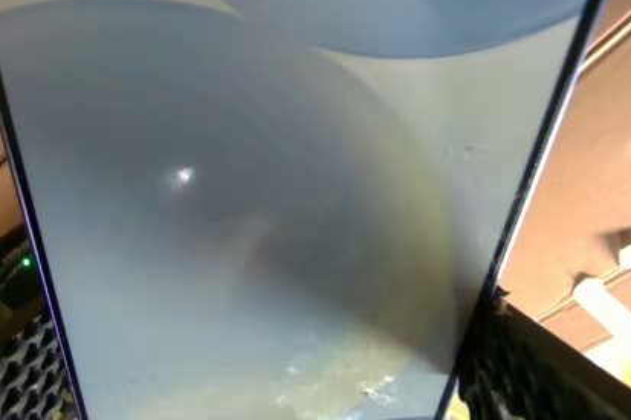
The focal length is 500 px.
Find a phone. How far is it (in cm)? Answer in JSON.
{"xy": [291, 177], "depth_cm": 7.0}
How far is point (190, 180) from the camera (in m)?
0.070
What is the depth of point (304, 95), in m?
0.064
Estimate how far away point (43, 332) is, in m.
0.091
